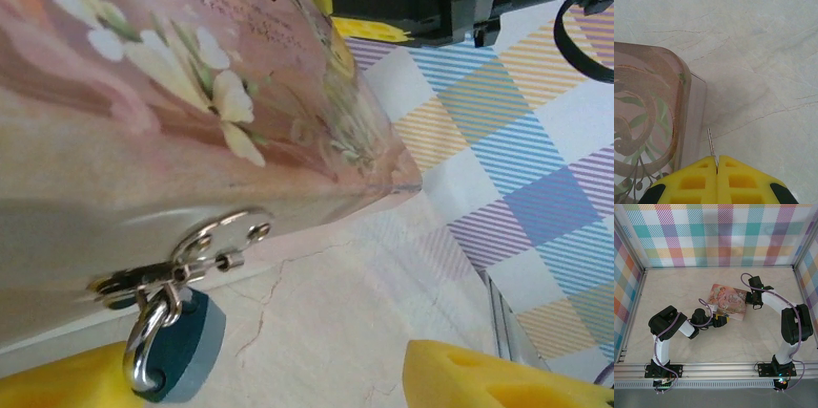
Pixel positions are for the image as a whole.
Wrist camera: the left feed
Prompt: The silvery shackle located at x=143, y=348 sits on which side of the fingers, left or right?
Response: left

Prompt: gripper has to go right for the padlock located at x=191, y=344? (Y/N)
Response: N.

